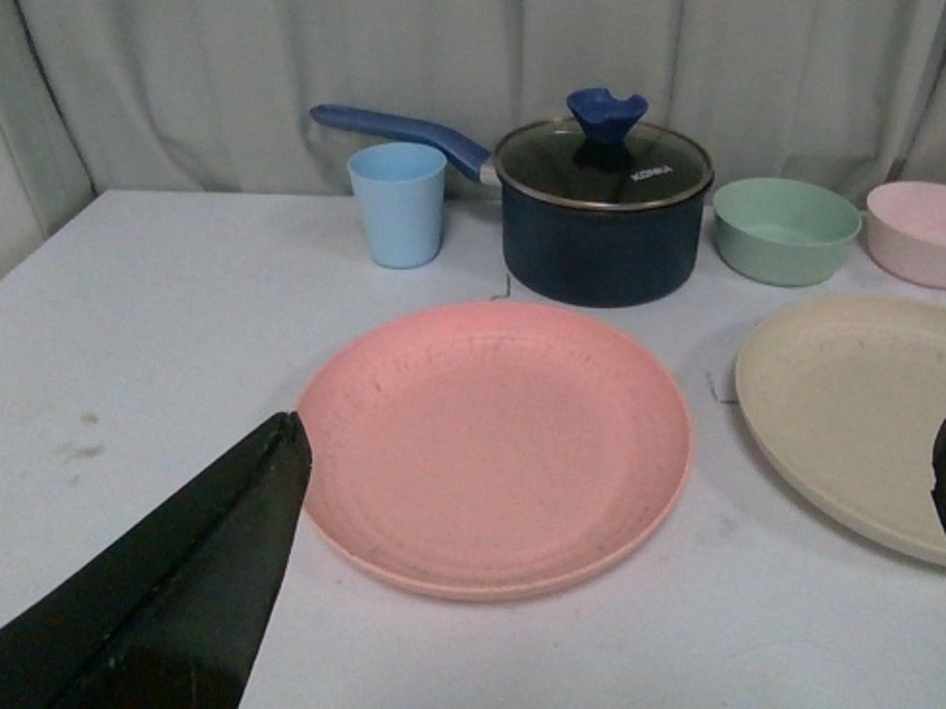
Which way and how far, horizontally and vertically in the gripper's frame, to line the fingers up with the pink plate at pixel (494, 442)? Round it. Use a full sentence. The sideways and vertical offset from the gripper's axis to the pink plate at pixel (494, 442) is 3 centimeters to the left and 26 centimeters down.
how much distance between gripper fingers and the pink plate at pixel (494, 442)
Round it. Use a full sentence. The Euclidean distance from the gripper fingertips to the pink plate at pixel (494, 442) is 37 centimeters.
